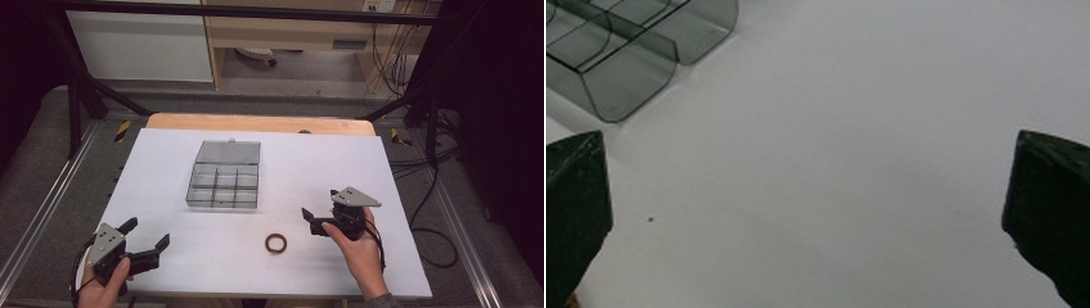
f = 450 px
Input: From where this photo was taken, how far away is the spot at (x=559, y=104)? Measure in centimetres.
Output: Approx. 24.6 centimeters.
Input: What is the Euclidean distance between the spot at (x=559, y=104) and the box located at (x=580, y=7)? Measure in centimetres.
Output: Approx. 7.7 centimeters.
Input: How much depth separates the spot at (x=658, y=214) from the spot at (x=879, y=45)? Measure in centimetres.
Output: Approx. 9.0 centimeters.
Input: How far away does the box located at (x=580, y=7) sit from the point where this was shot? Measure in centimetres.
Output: Approx. 27.8 centimeters.
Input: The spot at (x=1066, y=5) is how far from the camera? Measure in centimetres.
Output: Approx. 33.4 centimeters.
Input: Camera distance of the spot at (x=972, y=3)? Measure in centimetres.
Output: Approx. 33.2 centimeters.
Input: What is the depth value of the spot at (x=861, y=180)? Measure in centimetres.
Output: Approx. 22.3 centimeters.
